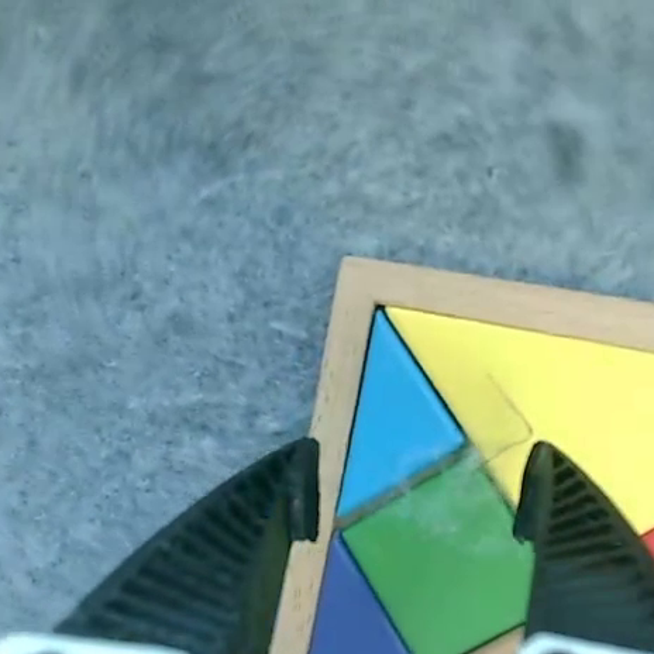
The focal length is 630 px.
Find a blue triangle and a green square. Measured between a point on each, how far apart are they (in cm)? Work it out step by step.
Blue triangle: pixel (405, 430), depth ≈ 14.2 cm
Green square: pixel (439, 556), depth ≈ 13.9 cm
Difference in the image plane ≈ 2.8 cm
Depth difference = 14.2 - 13.9 = 0.3 cm
Straight-line distance = √(difference in the image plane² + depth difference²) = √(2.8² + 0.3²) = 2.8 cm
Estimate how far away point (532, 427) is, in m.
0.14
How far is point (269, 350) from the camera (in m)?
0.16
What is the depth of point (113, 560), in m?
0.17
